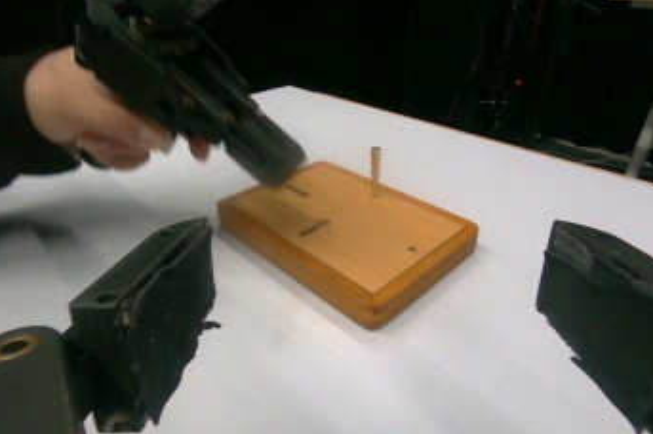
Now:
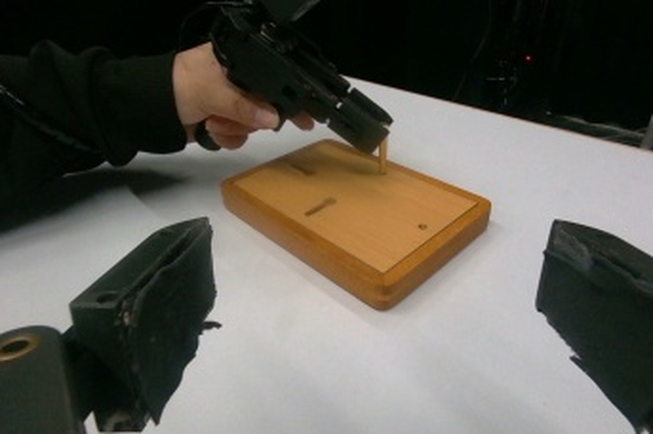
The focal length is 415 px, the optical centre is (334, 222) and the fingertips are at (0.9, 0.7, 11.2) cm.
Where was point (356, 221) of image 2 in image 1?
[348, 243]
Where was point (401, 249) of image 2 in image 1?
[391, 271]
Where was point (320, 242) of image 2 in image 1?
[314, 262]
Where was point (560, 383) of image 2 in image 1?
[547, 398]
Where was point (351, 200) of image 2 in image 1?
[343, 222]
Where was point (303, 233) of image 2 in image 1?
[297, 253]
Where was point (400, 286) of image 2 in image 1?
[390, 306]
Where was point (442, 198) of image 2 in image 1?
[431, 221]
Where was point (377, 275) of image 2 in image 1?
[368, 295]
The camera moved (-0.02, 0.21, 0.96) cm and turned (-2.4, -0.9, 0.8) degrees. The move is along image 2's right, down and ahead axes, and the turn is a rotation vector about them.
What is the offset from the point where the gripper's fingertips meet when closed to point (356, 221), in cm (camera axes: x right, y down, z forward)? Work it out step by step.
Match in image 1: (348, 243)
Lens distortion: small
Corrected for the turn = (348, 243) rotated by (2.4, 0.9, -0.8) degrees = (355, 225)
Disparity in y = 225 − 221 = 4 px, too small to triangulate
Estimated depth ≈ 27.7 cm
Right of the camera = (x − centre x) × depth / focal length = (356 − 334) × 27.7 / 415 = 1.5 cm
Down from the camera = (y − centre y) × depth / focal length = (221 − 222) × 27.7 / 415 = -0.1 cm
Offset = (right, down, depth) − fingertips = (1.5, -0.1, 27.7) − (0.9, 0.7, 11.2) = (0.6, -0.8, 16.5) cm
If I closed now, would that point be between the fingertips? no
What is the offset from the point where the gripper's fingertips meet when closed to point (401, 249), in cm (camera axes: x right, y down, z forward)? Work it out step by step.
Match in image 1: (391, 271)
Lens distortion: small
Corrected for the turn = (391, 271) rotated by (2.4, 0.9, -0.8) degrees = (398, 253)
Disparity in y = 253 − 249 = 4 px, too small to triangulate
Estimated depth ≈ 24.9 cm
Right of the camera = (x − centre x) × depth / focal length = (401 − 334) × 24.9 / 415 = 4.0 cm
Down from the camera = (y − centre y) × depth / focal length = (249 − 222) × 24.9 / 415 = 1.6 cm
Offset = (right, down, depth) − fingertips = (4.0, 1.6, 24.9) − (0.9, 0.7, 11.2) = (3.1, 0.9, 13.7) cm
If I closed now, would that point be between the fingertips? no
